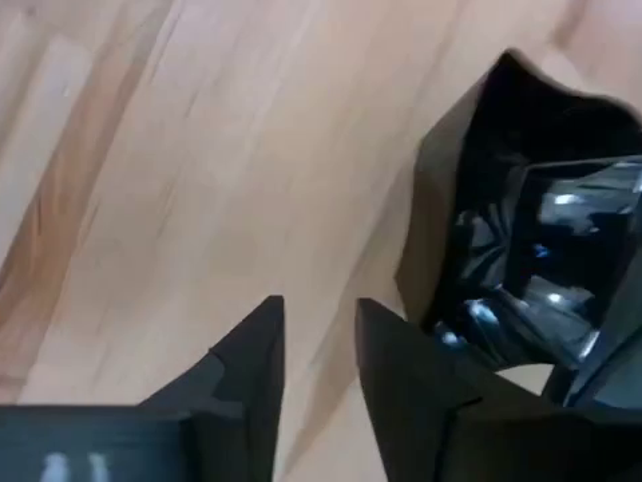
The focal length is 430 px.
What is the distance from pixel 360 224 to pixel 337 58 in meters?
0.05

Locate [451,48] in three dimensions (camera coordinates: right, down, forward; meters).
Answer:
(0.042, -0.063, 0.145)

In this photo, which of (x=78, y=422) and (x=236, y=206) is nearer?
(x=78, y=422)

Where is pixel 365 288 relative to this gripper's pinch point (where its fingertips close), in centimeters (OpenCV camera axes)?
(1.3, -0.4, 4.0)

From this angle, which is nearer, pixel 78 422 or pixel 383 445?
pixel 78 422

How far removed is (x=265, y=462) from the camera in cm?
7.6

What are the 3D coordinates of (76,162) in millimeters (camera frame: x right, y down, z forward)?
(-58, -19, 98)

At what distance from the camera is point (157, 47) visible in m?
0.10

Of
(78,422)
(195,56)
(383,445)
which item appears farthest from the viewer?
(195,56)

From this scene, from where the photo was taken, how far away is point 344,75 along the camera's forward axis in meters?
0.13

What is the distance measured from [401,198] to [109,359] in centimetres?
10.3

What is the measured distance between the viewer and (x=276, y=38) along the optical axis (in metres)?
0.12

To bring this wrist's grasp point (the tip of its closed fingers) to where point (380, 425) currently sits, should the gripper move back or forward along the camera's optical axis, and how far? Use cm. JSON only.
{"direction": "back", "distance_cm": 2.3}

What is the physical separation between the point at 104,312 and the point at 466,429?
0.09 m

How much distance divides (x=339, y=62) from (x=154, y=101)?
0.177 ft

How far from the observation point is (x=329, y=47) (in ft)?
0.41

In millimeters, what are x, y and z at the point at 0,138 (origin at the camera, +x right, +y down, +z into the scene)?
(-71, -23, 90)

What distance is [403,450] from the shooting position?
7.6cm

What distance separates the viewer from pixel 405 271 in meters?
0.16

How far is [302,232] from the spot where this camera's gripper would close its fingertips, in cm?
3.3

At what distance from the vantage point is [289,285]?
0.441 feet

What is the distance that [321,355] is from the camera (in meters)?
0.15

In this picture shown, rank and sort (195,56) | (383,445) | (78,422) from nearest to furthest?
(78,422) < (383,445) < (195,56)

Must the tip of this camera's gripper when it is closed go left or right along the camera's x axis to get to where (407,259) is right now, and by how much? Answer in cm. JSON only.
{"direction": "right", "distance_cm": 2.9}

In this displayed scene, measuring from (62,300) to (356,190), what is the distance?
89mm

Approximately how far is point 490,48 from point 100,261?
14.3 centimetres
